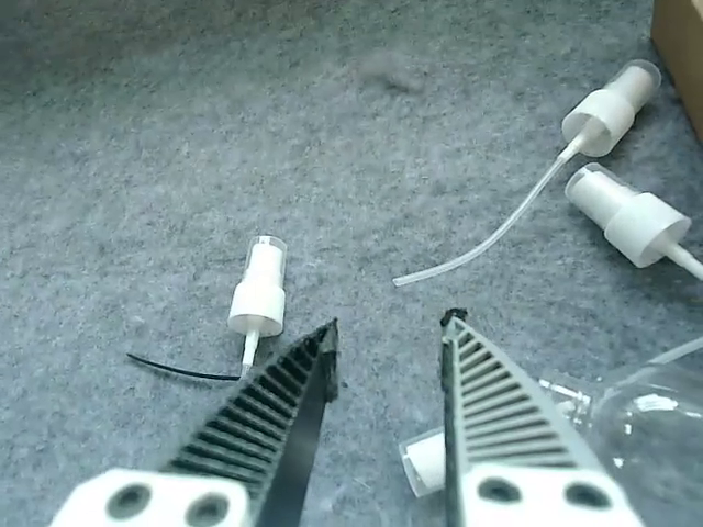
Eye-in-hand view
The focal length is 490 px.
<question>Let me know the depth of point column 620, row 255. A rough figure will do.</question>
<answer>19 cm.</answer>
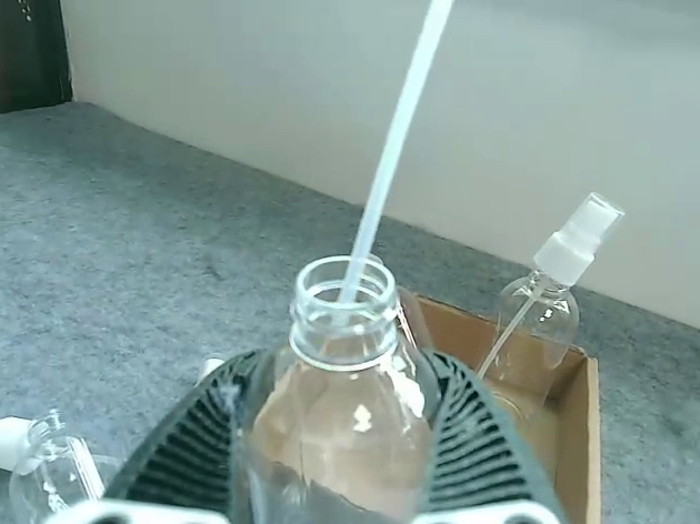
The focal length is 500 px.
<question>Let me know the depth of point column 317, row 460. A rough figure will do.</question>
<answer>10 cm.</answer>
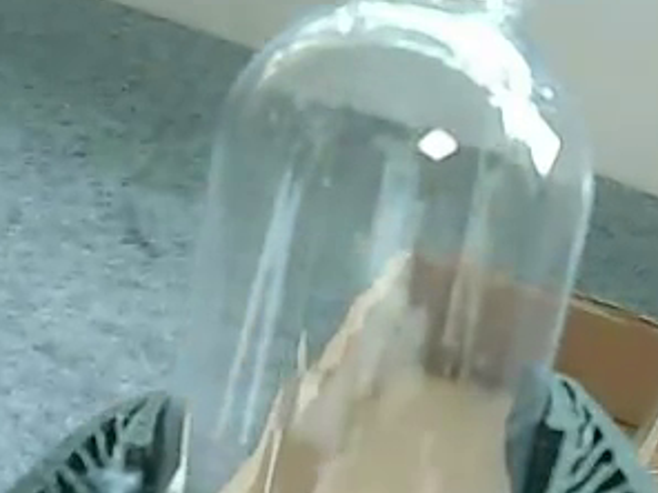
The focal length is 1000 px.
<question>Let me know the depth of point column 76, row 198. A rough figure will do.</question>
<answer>42 cm.</answer>
